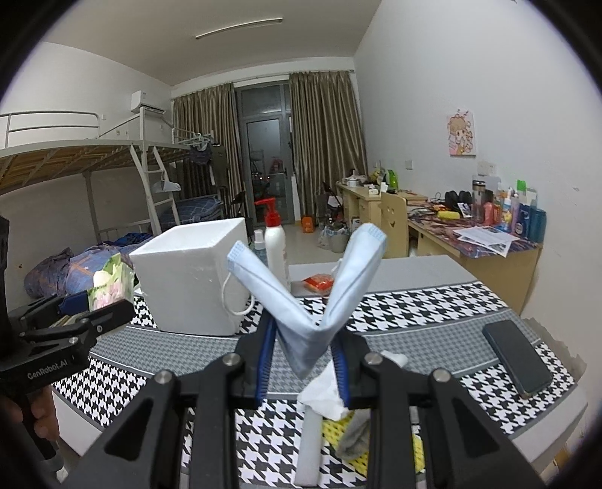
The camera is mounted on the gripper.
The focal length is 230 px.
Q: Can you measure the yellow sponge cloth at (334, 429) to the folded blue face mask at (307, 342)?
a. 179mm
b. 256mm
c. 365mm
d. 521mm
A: a
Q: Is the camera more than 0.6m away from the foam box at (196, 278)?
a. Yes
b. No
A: b
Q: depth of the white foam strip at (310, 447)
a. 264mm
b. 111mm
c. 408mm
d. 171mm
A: d
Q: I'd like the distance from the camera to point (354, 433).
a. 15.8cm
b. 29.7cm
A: a
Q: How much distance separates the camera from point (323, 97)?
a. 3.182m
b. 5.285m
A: a
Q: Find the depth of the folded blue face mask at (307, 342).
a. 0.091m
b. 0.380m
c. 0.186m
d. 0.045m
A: a
